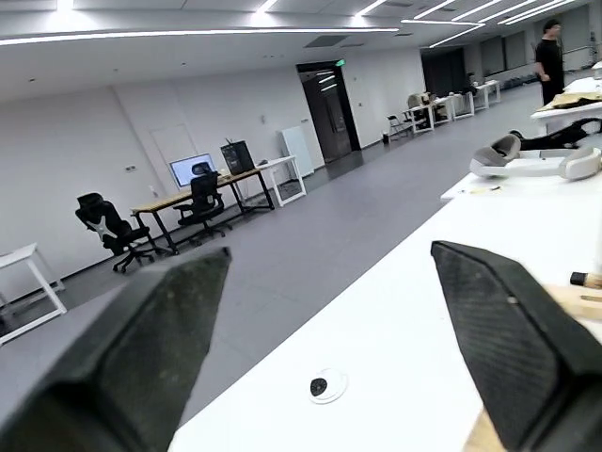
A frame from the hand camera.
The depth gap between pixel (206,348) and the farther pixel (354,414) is 27.5 centimetres.
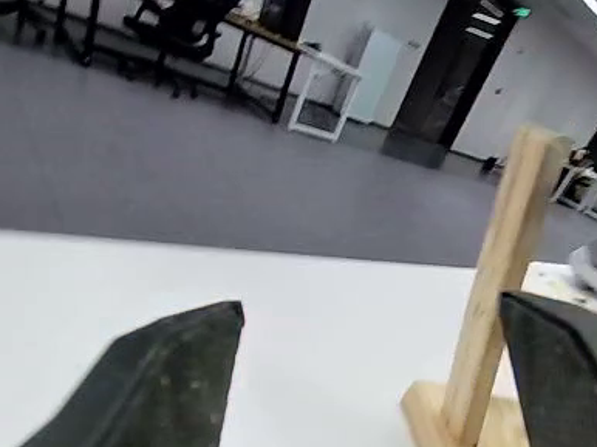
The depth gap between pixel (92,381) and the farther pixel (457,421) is 24.7 centimetres.
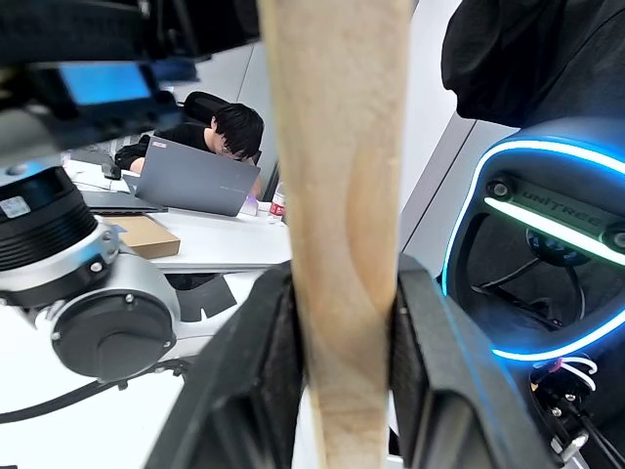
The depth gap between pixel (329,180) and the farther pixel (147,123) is 8.8 centimetres.
